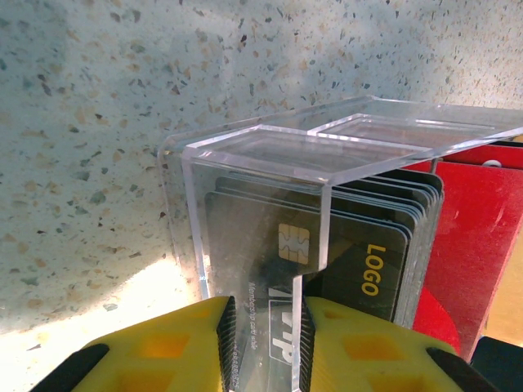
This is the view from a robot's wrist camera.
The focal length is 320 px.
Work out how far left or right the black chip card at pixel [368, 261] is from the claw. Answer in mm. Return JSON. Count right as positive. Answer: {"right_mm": 24}
